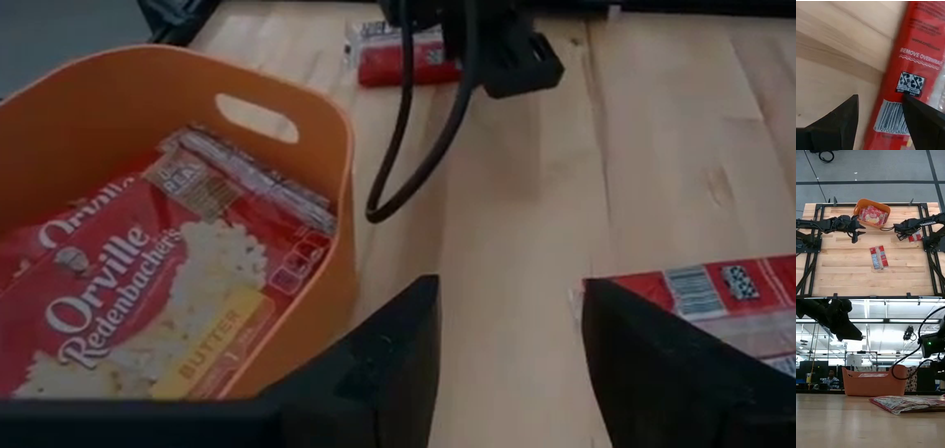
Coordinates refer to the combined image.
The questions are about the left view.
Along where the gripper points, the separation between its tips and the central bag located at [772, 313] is 17.3 cm.
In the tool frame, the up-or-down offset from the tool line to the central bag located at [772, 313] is 10.6 cm down.
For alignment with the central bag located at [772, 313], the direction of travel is right.
